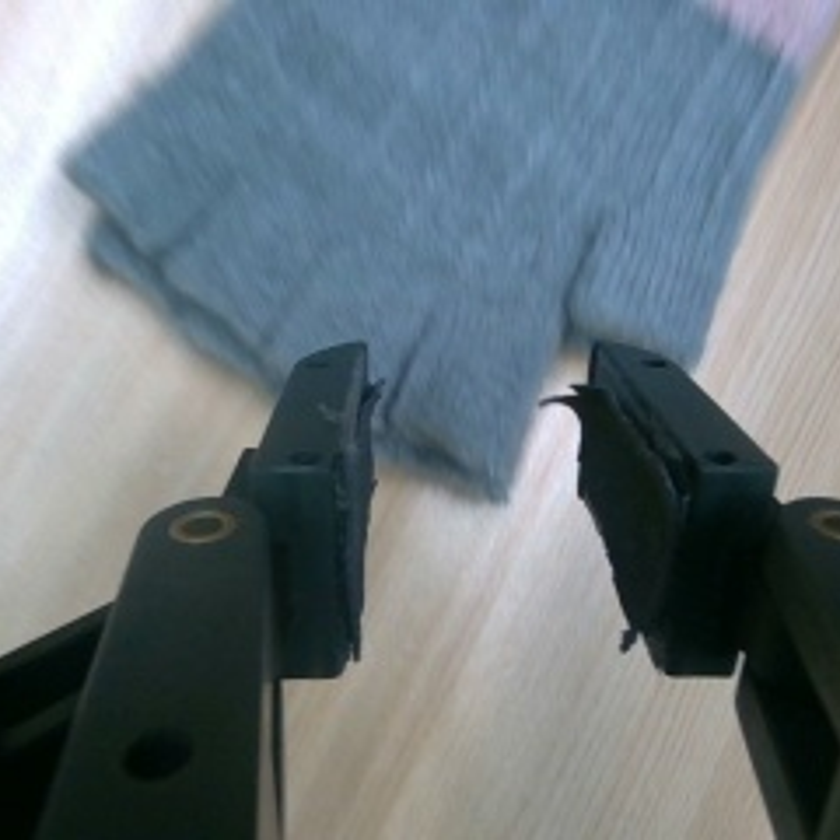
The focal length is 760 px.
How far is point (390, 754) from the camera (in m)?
0.146
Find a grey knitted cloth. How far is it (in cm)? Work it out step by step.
Location: (439, 180)
Edge pixels: (92, 248), (733, 248)
Span in the image = 733 - 92 = 641 px
Actual span ~ 13.4 cm
Depth = focal length * actual span / span in the image = 760 * 13.4 / 641 = 15.9 cm
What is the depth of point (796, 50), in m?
0.178
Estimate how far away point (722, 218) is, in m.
0.170
